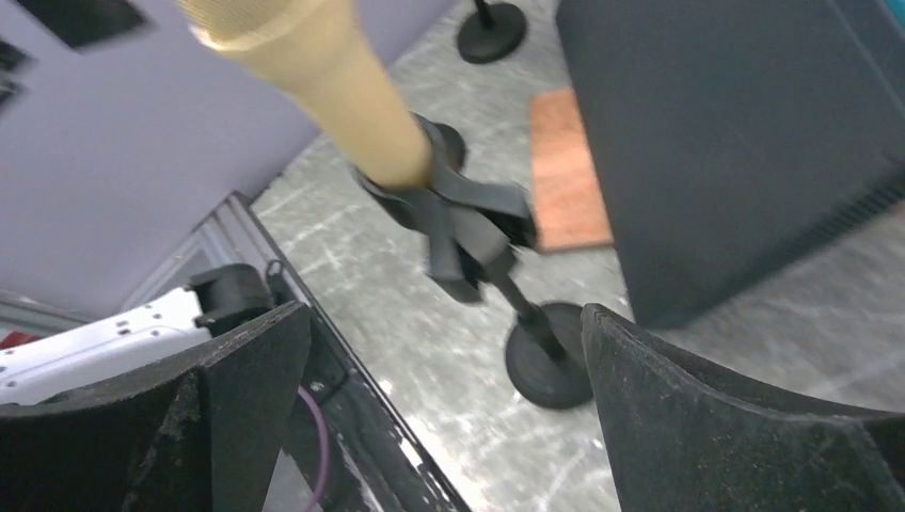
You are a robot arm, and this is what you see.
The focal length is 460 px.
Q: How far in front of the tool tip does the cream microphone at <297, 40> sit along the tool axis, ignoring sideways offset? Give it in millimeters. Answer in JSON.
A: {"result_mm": 55}
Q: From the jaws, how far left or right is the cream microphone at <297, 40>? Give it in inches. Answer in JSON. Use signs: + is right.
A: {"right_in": -1.7}
